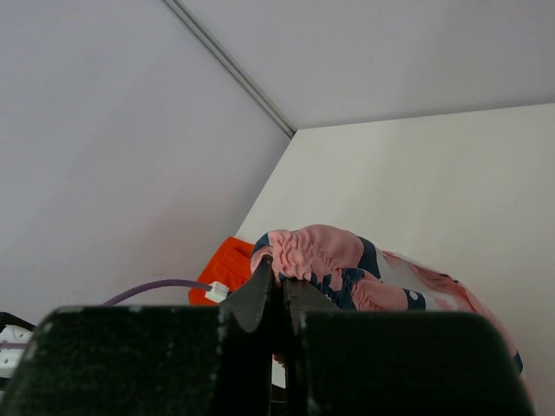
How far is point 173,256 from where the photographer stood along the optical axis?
962 mm

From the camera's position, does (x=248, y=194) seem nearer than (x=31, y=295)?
No

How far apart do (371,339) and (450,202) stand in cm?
66.9

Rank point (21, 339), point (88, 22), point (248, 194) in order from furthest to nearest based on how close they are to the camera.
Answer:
point (248, 194) → point (88, 22) → point (21, 339)

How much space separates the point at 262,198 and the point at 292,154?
0.17 m

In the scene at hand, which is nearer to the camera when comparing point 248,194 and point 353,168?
point 353,168

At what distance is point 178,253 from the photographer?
3.177 ft

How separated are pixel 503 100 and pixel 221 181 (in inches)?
28.60

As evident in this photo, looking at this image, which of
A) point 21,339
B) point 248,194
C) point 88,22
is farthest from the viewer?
point 248,194

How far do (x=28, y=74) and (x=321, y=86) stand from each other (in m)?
0.65

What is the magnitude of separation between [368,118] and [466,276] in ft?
1.66

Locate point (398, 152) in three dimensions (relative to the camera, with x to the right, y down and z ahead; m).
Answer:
(0.287, -0.131, 0.768)

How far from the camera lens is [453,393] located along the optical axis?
0.03 meters

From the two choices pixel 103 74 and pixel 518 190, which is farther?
pixel 103 74

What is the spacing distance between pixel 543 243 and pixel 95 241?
0.90 meters

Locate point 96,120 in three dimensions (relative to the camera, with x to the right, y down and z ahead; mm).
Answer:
(-410, -208, 790)

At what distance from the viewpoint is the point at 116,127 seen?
81.9cm

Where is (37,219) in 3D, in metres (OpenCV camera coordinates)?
(-0.516, 0.021, 0.746)

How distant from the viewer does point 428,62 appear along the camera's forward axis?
25.81 inches

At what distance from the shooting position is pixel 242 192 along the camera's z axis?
1074mm

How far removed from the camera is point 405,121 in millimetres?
806

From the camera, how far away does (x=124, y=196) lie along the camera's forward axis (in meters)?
0.86

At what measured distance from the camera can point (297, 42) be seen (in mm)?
783
